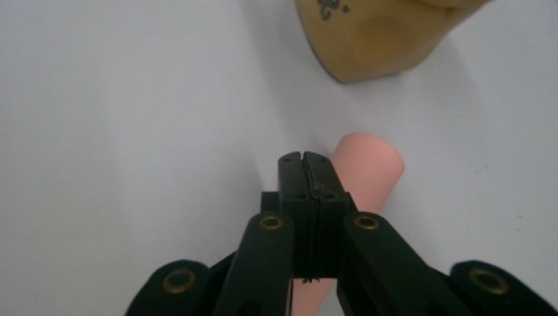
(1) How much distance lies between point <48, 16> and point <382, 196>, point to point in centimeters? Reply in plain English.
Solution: About 16.9 centimetres, straight-line.
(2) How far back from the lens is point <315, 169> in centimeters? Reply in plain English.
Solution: Roughly 9.1 centimetres from the viewpoint.
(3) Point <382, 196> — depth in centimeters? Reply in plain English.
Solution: 11.0 centimetres.
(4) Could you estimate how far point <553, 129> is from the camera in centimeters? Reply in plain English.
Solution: About 18.1 centimetres from the camera.
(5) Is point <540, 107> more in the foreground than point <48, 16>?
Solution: no
